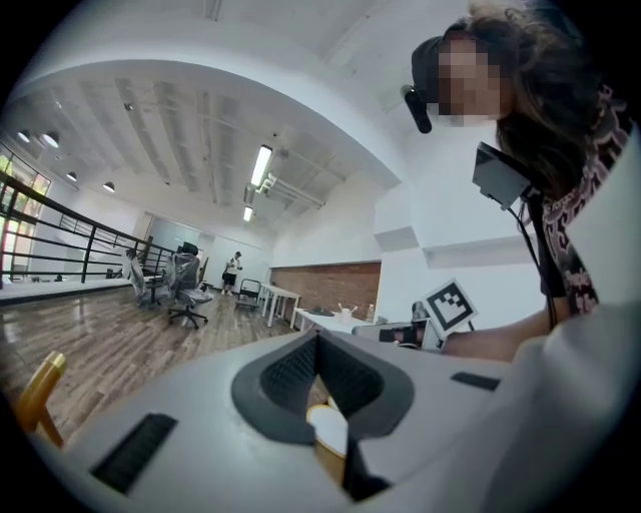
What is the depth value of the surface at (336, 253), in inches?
Around 91.9 in.
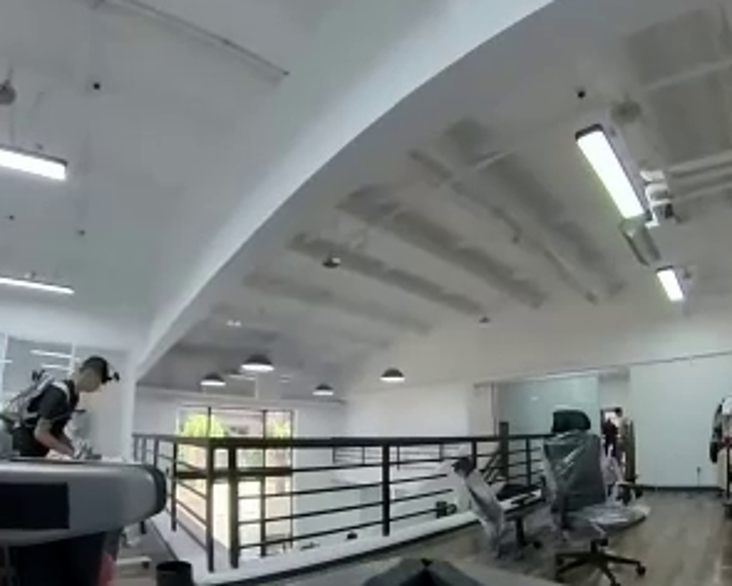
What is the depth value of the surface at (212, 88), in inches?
Around 113.1 in.
